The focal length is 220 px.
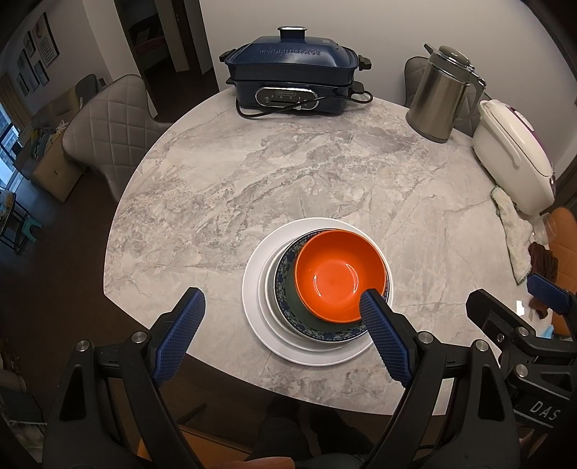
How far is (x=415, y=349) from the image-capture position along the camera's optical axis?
6.5 cm

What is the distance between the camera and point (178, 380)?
88.0 centimetres

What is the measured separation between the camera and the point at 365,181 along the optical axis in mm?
420

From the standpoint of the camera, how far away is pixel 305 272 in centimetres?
27.5

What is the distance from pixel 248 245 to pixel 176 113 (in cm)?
209.2

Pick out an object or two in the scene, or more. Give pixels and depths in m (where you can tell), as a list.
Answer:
- dark green bowl (301, 309)
- blue patterned plate (285, 288): 0.276 m
- marble table (252, 174): 0.436 m
- cooker (291, 77): 0.428 m
- large white plate (252, 288): 0.311 m

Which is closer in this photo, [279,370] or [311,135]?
[279,370]

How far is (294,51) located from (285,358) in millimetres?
596

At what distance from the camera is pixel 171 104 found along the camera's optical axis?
188.2 cm

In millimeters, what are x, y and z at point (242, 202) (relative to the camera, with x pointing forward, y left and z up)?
(407, 72, 55)

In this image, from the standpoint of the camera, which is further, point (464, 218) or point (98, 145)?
point (98, 145)

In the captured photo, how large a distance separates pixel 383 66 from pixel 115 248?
116.7 cm

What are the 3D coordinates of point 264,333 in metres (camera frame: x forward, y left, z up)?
(0.283, 0.023, -0.138)

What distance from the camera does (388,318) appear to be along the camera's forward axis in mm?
84

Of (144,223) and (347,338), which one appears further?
(144,223)

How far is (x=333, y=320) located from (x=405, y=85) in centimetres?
105.9

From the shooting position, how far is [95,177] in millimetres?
1595

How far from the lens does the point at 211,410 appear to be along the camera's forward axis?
81.3cm
